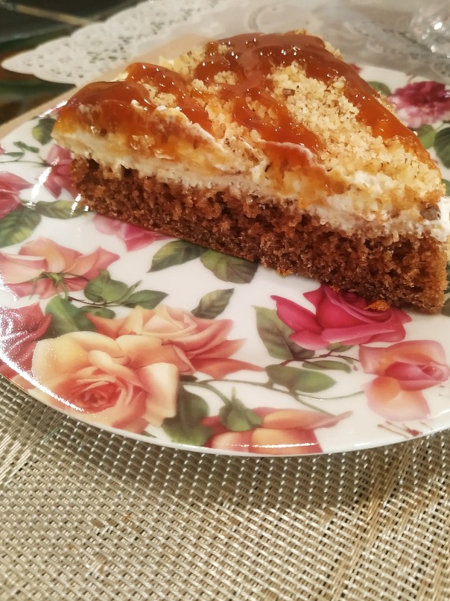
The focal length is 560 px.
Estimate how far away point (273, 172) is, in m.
0.15
